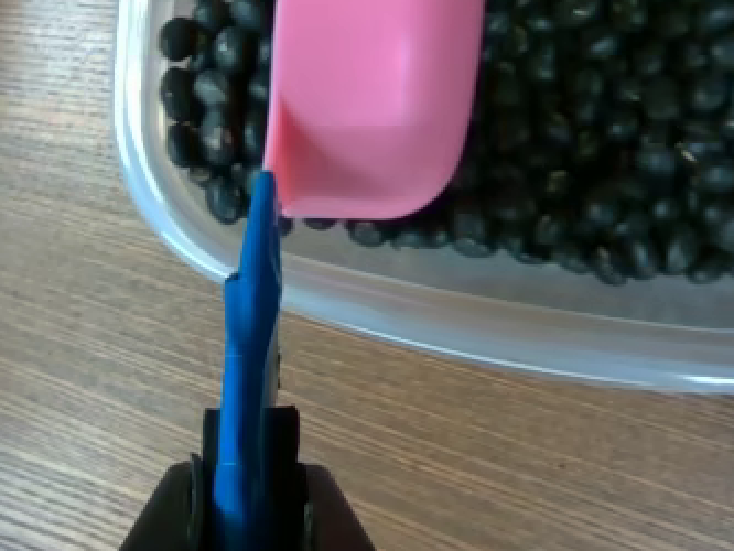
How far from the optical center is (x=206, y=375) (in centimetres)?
23.5

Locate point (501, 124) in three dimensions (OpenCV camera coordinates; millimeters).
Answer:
(31, -36, 175)

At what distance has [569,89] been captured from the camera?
0.178 metres

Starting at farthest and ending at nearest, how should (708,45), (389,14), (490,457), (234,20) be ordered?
(490,457)
(708,45)
(234,20)
(389,14)

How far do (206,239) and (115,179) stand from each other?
98mm

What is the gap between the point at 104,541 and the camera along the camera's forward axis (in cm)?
25.5

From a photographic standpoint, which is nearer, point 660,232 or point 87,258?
point 660,232

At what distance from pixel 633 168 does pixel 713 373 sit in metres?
0.055

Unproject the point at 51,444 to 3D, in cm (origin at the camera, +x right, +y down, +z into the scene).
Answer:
(-11.7, 6.3, 25.3)

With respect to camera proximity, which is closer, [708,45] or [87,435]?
[708,45]

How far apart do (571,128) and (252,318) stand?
113mm

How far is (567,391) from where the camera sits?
0.212 meters

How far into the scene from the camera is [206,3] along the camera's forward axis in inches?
5.86

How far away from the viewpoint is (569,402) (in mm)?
212

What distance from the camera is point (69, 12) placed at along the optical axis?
22.5cm

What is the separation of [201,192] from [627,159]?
97mm

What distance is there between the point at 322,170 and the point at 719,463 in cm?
14.2

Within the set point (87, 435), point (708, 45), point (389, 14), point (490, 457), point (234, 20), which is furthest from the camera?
point (87, 435)

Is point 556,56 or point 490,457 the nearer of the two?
point 556,56

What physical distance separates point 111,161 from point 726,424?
196 millimetres

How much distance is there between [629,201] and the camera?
0.171 metres

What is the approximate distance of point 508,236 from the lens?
17.2cm

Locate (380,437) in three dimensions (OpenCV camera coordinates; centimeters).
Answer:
(0.3, 5.0, 22.6)
